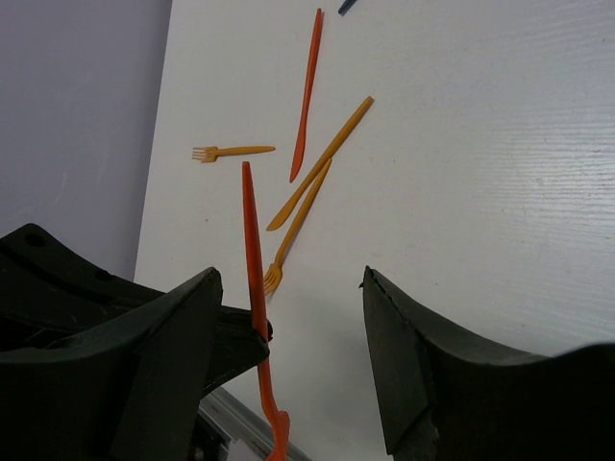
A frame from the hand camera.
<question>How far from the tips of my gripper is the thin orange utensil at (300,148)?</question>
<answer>About 28.7 centimeters straight-line.</answer>
